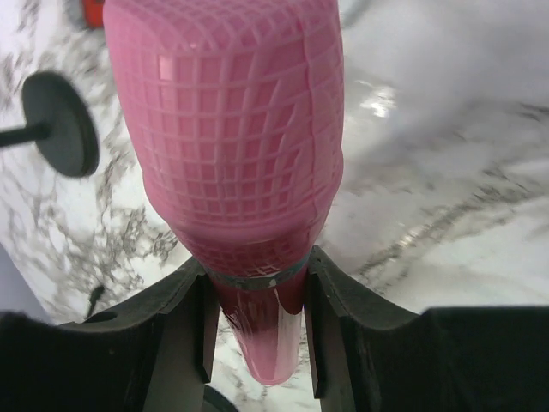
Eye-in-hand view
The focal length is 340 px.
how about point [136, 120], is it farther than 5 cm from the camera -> Yes
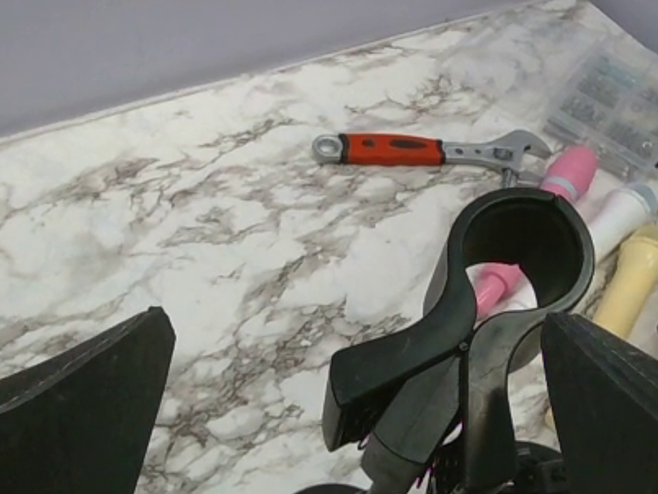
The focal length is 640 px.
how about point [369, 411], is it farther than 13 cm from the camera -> Yes
